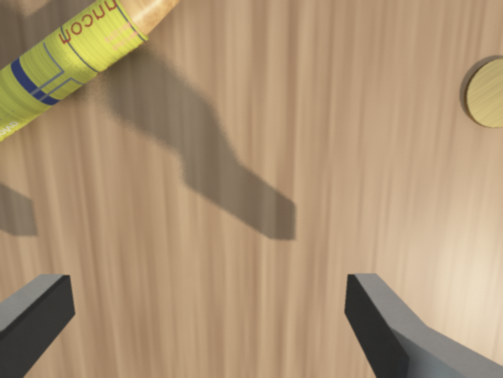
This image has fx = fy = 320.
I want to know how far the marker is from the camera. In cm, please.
9.4 cm or so.
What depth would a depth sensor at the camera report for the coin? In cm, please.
It's about 11.0 cm away.
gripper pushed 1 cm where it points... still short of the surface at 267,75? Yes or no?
Yes
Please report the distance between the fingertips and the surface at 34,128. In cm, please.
roughly 8.4 cm
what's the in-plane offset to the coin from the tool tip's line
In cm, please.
9.3 cm right and 6.0 cm up in the tool frame.
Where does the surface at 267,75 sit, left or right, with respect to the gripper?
Confirmed: right.
